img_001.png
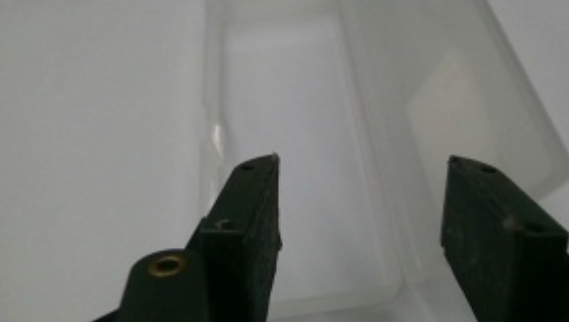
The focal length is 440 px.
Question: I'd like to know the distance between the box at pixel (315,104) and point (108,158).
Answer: 10.5 cm

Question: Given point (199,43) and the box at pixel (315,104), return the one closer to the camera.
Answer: the box at pixel (315,104)

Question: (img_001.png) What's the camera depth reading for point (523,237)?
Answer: 6.6 cm

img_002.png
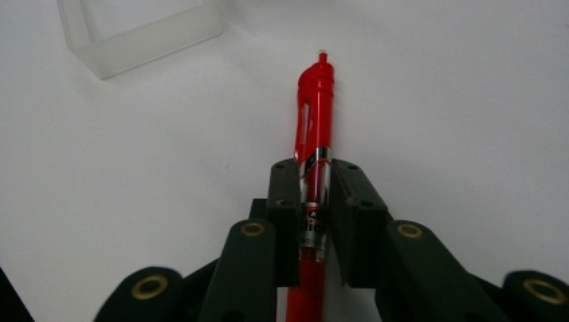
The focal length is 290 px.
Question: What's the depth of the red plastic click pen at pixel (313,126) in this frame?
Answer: 10.1 cm

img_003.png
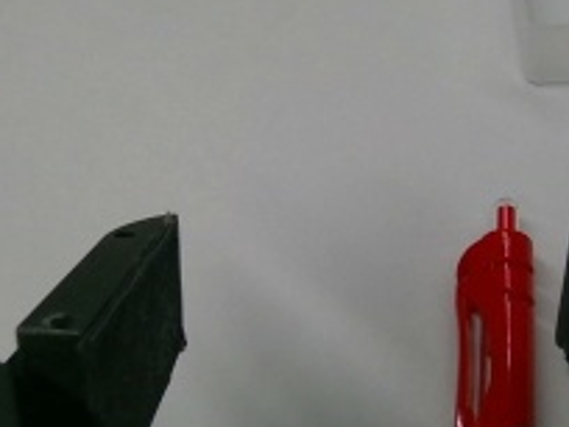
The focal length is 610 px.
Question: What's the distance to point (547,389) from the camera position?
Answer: 11.6 cm

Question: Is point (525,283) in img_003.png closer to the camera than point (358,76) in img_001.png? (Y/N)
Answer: Y

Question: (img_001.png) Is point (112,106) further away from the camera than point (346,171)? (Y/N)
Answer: Y

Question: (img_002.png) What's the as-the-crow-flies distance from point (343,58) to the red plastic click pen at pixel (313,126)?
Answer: 6.2 cm

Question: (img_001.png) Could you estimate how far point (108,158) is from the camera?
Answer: 22.2 cm

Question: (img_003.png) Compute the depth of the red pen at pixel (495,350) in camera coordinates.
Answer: 11.7 cm

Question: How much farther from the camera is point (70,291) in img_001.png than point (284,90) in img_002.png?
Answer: 4.8 cm

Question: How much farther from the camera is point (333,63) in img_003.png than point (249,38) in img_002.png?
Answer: 3.6 cm

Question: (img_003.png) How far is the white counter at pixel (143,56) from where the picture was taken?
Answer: 21.5 cm

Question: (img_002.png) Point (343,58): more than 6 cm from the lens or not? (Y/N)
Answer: Y

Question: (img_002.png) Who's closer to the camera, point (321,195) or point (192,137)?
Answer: point (321,195)

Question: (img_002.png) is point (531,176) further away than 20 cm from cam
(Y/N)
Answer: N

